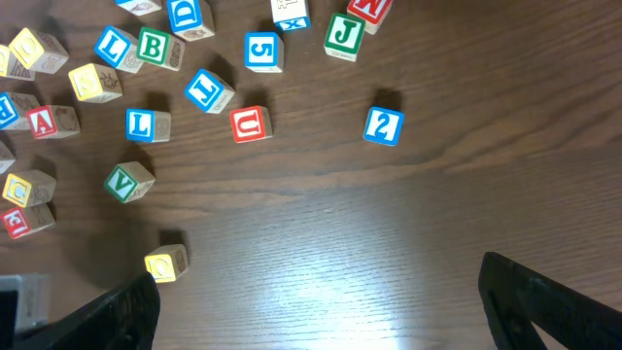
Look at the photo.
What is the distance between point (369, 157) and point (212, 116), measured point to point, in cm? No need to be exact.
around 17 cm
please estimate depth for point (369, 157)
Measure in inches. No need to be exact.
around 12 in
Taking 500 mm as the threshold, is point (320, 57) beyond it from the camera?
no
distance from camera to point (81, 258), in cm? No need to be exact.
around 37 cm
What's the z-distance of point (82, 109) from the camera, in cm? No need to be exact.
around 35 cm
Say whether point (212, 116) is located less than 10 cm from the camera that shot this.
no
